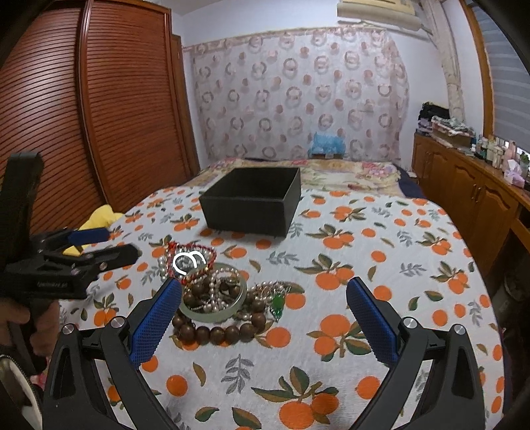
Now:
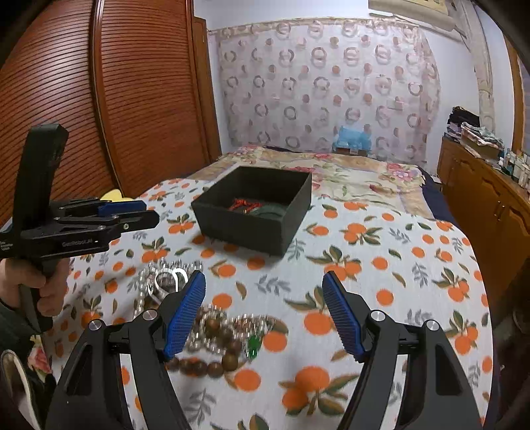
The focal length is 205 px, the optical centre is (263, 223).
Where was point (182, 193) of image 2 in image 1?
[180, 198]
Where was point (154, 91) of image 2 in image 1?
[136, 108]
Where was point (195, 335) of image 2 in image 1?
[223, 304]
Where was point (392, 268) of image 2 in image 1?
[380, 235]
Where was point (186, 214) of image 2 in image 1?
[188, 214]
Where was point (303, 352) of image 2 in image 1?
[321, 305]
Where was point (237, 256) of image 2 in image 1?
[245, 240]
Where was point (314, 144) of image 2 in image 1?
[290, 152]
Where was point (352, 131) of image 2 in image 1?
[326, 136]
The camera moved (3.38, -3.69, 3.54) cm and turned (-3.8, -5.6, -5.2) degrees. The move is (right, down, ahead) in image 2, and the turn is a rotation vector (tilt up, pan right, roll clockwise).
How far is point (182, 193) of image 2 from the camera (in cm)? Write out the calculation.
In image 1: (180, 198)
Lens distortion: too large to triangulate
Estimated depth ≈ 41.9 cm
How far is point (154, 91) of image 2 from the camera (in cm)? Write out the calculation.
In image 1: (136, 108)
Lens distortion: too large to triangulate
Estimated depth ≈ 82.4 cm
